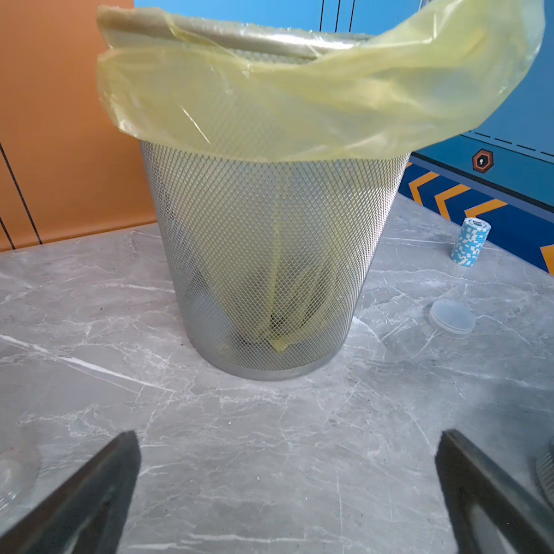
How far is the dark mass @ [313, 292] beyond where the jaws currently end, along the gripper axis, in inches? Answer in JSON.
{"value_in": 6.7}

